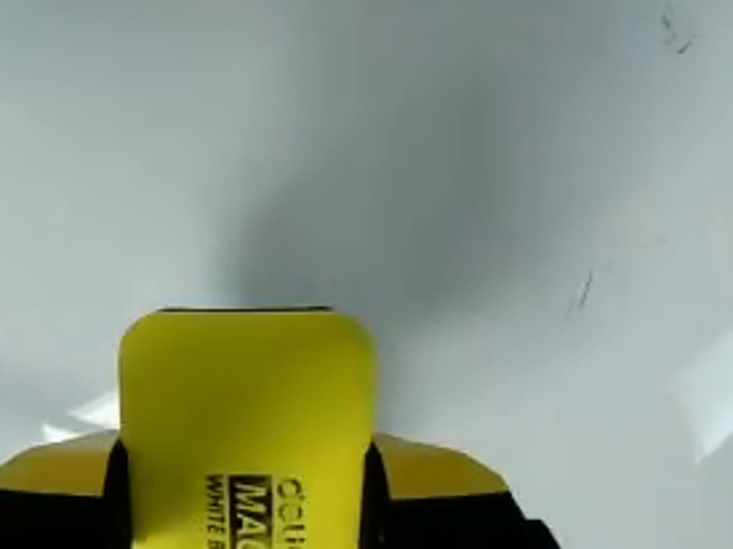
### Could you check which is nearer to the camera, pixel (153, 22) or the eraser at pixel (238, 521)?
eraser at pixel (238, 521)

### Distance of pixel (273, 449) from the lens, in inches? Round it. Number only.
4

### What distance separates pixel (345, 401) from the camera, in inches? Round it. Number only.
4

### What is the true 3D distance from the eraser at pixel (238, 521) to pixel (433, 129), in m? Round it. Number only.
0.14

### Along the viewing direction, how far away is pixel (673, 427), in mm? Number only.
217

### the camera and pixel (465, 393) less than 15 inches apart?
yes

